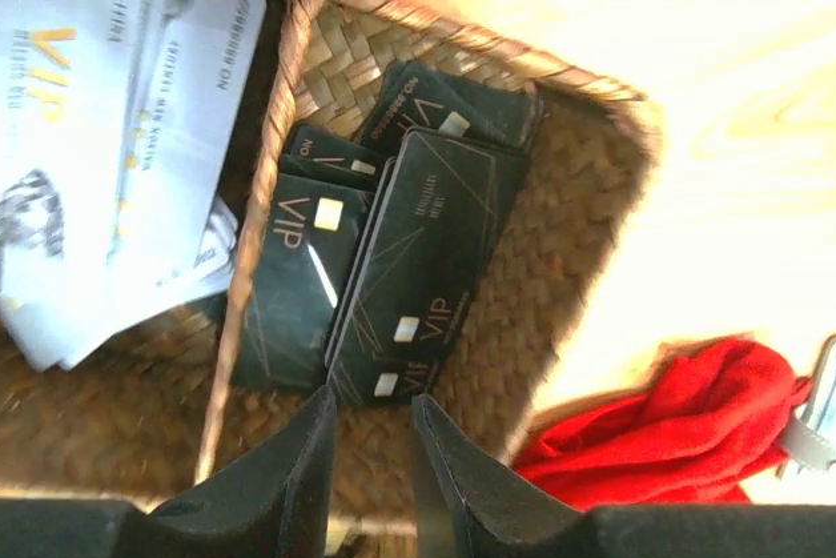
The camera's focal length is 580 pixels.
Looking at this photo, which direction (right or left) should the gripper shift to line up with the thin credit card seen at [316, 145]?

left

Is the red cloth seen at [668, 446] farther from the gripper's fingertips than 8 cm, taking the shortest straight path? (yes/no)

yes

which way does the red cloth seen at [668, 446] move in the image to get to the thin credit card seen at [316, 145], up or down?

up

gripper goes 20 cm forward, fingertips past the thin credit card seen at [316, 145]? (yes/no)

yes

